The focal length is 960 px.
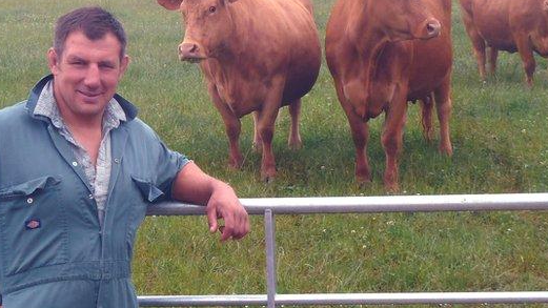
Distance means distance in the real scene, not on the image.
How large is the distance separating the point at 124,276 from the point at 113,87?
0.60 meters

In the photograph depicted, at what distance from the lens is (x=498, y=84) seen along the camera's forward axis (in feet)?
37.6

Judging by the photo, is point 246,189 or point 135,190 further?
point 246,189

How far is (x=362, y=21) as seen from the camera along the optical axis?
24.5 ft

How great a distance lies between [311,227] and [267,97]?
2.03 m

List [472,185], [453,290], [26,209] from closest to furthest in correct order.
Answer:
[26,209] → [453,290] → [472,185]

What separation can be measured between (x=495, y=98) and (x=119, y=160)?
7610 mm

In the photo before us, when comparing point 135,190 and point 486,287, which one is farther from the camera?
point 486,287

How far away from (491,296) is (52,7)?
67.4ft

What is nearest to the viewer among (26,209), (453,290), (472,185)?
(26,209)

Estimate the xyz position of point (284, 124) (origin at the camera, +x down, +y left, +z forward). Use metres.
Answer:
(-0.30, -0.11, 9.89)

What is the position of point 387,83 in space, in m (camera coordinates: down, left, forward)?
(-0.56, -0.90, 7.59)

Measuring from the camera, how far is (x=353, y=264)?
18.6 ft

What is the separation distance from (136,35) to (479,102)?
8.19 metres

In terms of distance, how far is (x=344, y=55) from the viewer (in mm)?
7683

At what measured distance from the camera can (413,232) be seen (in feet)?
20.0

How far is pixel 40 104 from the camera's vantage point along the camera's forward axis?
289 centimetres

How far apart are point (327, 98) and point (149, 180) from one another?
7622 mm

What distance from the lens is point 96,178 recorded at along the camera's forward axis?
2915mm

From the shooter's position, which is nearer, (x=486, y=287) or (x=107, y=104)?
(x=107, y=104)

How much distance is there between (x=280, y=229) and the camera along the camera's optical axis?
626 centimetres

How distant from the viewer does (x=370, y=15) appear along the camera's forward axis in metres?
7.41

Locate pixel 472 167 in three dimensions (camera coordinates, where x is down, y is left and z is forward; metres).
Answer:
(0.11, -1.57, 7.56)
